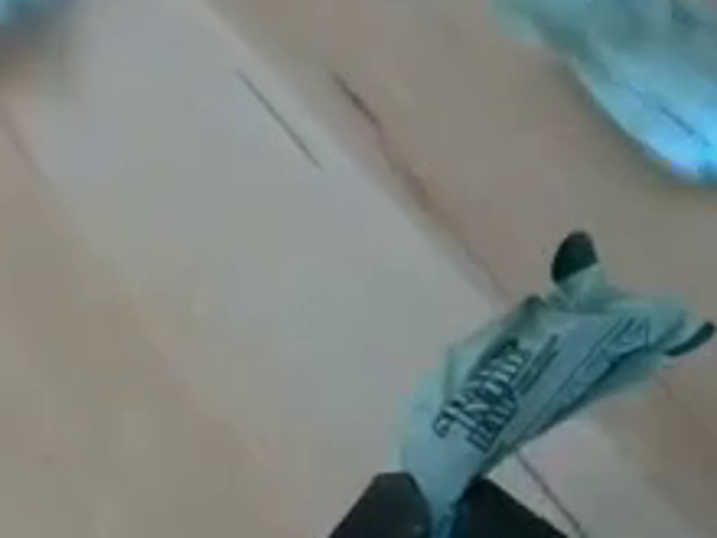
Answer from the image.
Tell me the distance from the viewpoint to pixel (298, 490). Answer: 0.145 m
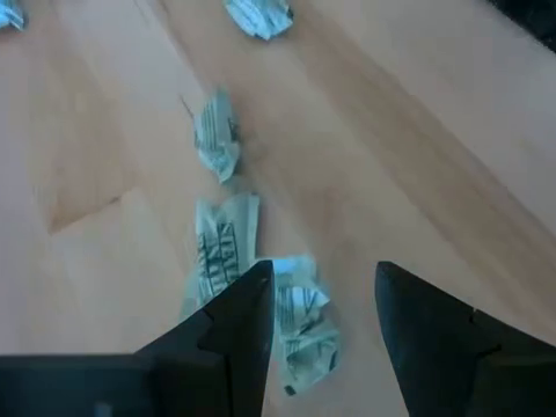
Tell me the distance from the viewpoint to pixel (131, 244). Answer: 0.156 m
